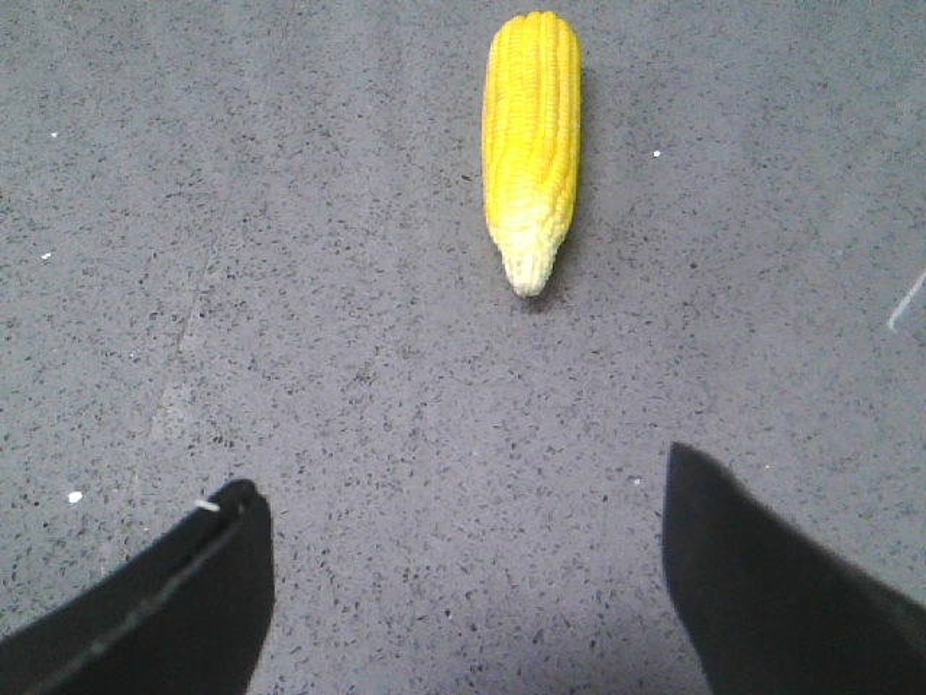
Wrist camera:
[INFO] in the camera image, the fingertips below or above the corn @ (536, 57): below
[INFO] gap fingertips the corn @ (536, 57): 30.8 cm
